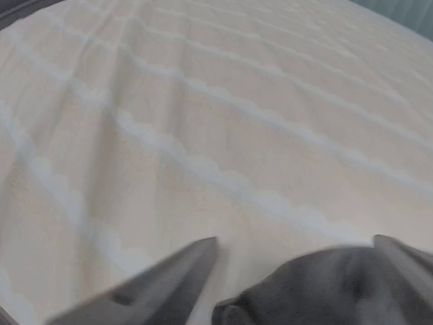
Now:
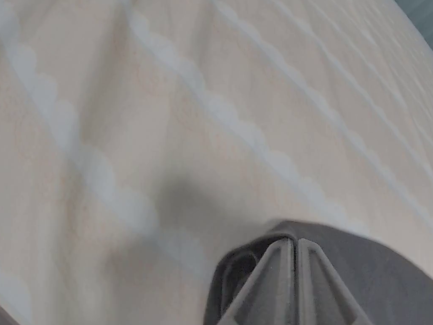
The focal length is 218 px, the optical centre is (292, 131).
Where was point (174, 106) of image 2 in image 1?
[160, 175]
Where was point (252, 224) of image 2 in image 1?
[248, 263]
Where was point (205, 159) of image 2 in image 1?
[193, 212]
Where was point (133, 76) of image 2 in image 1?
[125, 160]
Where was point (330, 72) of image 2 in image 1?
[308, 101]
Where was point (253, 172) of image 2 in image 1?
[242, 214]
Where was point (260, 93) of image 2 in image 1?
[238, 143]
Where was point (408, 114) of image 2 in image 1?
[413, 109]
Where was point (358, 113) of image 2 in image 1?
[349, 128]
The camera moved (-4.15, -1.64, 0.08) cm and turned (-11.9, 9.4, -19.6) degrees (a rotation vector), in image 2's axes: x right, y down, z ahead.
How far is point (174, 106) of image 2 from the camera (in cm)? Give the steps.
Match in image 1: (160, 175)
Lens distortion: too large to triangulate
Estimated depth ≈ 11.4 cm
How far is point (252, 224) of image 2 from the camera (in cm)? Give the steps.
Match in image 1: (248, 263)
Lens distortion: too large to triangulate
Estimated depth ≈ 11.7 cm
